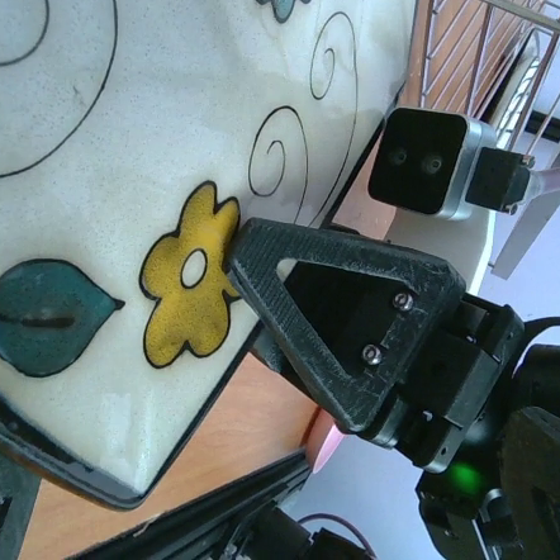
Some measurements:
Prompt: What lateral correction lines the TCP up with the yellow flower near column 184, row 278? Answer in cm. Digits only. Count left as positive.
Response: +2.3

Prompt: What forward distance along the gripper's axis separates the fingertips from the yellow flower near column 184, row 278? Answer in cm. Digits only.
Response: 4.9

